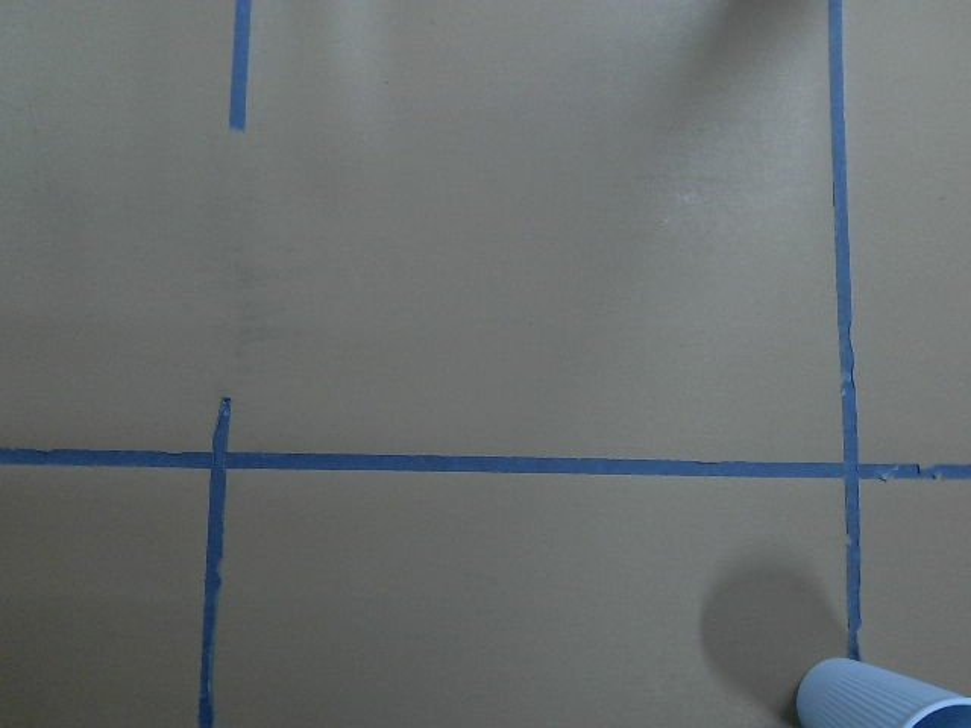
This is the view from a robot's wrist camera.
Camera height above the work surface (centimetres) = 44.1
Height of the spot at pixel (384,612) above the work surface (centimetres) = 0.0
